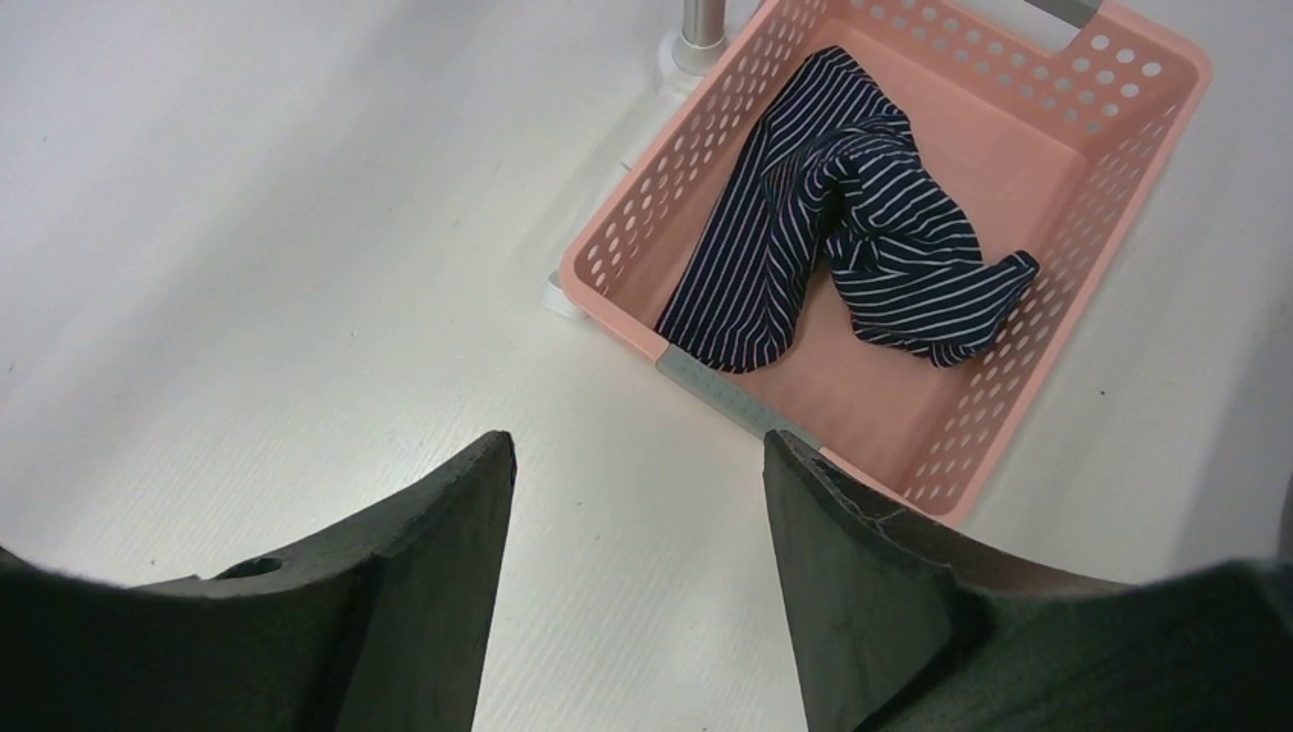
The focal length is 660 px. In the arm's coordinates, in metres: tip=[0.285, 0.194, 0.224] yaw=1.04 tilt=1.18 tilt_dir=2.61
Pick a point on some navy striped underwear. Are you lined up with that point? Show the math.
Navy striped underwear: pixel (833, 197)
Going straight down, the gripper lands at: (643, 515)
Error right in the picture ≈ 0.094 m
Error up in the picture ≈ 0.146 m
Picture right, in the arm's axes = (cos(yaw), sin(yaw)) = (cos(1.04), sin(1.04)) = (0.506, 0.862)
Picture up, in the arm's axes = (-sin(yaw), cos(yaw)) = (-0.862, 0.506)
Move = error right × picture right + error up × picture up = 0.094 × (0.506, 0.862) + 0.146 × (-0.862, 0.506) = (-0.078, 0.155) m
Target = tip + move = (0.285, 0.194) + (-0.078, 0.155) = (0.207, 0.349) m
Distance to move = √((-0.078)² + 0.155²) = 0.174 m
Lined up (within 0.02 m)? 0.174 ≥ 0.02, so no
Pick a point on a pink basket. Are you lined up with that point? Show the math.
Pink basket: pixel (1048, 128)
Going straight down, the gripper lands at: (643, 515)
Error right in the picture ≈ 0.253 m
Error up in the picture ≈ 0.233 m
Picture right, in the arm's axes = (cos(yaw), sin(yaw)) = (cos(1.04), sin(1.04)) = (0.506, 0.862)
Picture up, in the arm's axes = (-sin(yaw), cos(yaw)) = (-0.862, 0.506)
Move = error right × picture right + error up × picture up = 0.253 × (0.506, 0.862) + 0.233 × (-0.862, 0.506) = (-0.073, 0.336) m
Target = tip + move = (0.285, 0.194) + (-0.073, 0.336) = (0.212, 0.530) m
Distance to move = √((-0.073)² + 0.336²) = 0.344 m
Lined up (within 0.02 m)? 0.344 ≥ 0.02, so no
